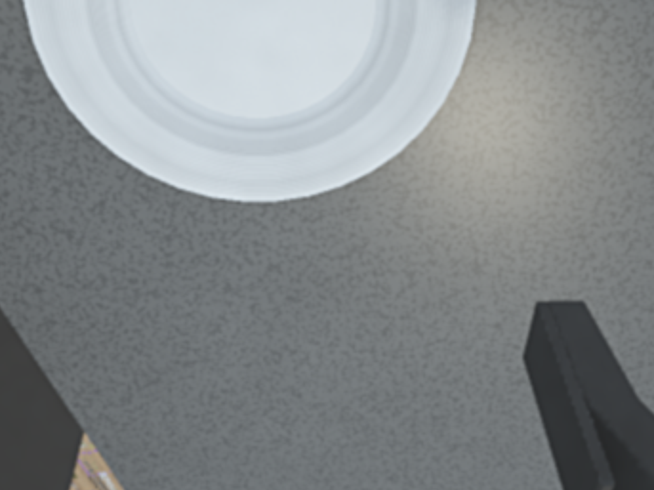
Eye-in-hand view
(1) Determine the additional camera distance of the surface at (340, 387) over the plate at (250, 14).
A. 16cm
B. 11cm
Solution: A.
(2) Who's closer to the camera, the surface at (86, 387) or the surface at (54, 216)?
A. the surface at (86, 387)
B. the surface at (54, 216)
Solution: B.
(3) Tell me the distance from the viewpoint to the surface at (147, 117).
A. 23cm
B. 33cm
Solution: B.
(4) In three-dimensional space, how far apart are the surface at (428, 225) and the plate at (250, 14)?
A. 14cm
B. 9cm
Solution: A.
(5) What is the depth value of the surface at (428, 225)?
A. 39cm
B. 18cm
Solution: A.
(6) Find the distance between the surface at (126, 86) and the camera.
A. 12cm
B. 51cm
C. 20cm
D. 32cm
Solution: D.
